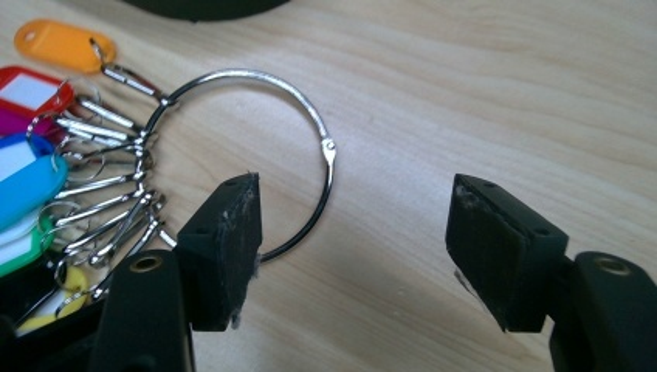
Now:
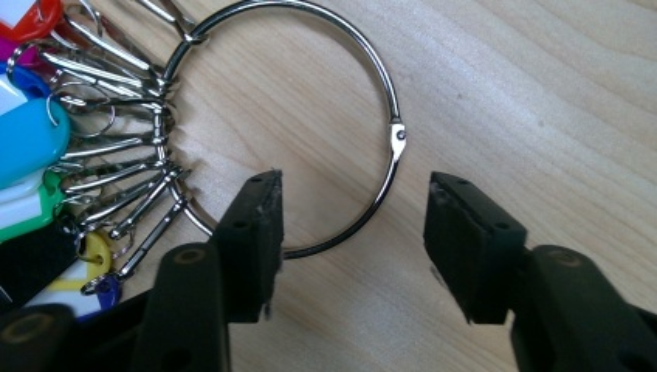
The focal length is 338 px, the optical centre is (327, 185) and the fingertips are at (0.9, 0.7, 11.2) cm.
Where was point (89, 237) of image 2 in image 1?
[70, 269]
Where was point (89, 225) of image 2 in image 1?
[70, 251]
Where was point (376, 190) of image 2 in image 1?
[320, 195]
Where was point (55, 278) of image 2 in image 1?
[30, 314]
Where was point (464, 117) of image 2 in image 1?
[378, 131]
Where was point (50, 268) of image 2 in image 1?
[28, 304]
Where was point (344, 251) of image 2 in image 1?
[303, 253]
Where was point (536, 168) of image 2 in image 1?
[449, 159]
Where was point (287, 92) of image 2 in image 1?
[240, 133]
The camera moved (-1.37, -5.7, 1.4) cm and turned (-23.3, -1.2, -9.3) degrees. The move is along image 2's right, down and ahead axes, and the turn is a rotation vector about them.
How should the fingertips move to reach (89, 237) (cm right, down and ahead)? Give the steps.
Match in image 1: (70, 269)
Lens distortion: small
Without the rotation = (70, 269) rotated by (23.3, 1.2, 9.3) degrees = (80, 88)
Disparity in y = 88 - 237 = -149 px
Pixels from centre = 88 - 185 = -97 px
Depth = (focal length · move down - pixels from centre · move ahead) / disparity = (338 · (-5.7) - (-97) · 1.4) / (-149) = (-1926.6 - (-135.8)) / (-149) = -1790.8 / (-149) = 12.0 cm
Right of the camera ≈ -8.6 cm
Down from the camera ≈ 1.9 cm
From the fingertips = (right, down, depth) - fingertips = (-8.6, 1.9, 12.0) - (0.9, 0.7, 11.2) = (-9.5, 1.2, 0.8) cm
Between the fingers? no
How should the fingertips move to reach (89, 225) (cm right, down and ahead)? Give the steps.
Match in image 1: (70, 251)
Lens distortion: small
Without the rotation = (70, 251) rotated by (23.3, 1.2, 9.3) degrees = (78, 69)
Disparity in y = 69 - 225 = -156 px
Pixels from centre = 69 - 185 = -116 px
Depth = (focal length · move down - pixels from centre · move ahead) / disparity = (338 · (-5.7) - (-116) · 1.4) / (-156) = (-1926.6 - (-162.4)) / (-156) = -1764.2 / (-156) = 11.3 cm
Right of the camera = (x - centre x) · depth / focal length = (89 - 327) · 11.3 / 338 = -8.0 cm
Down from the camera = (y - centre y) · depth / focal length = (225 - 185) · 11.3 / 338 = 1.3 cm
From the fingertips = (right, down, depth) - fingertips = (-8.0, 1.3, 11.3) - (0.9, 0.7, 11.2) = (-8.9, 0.6, 0.1) cm
Between the fingers? no
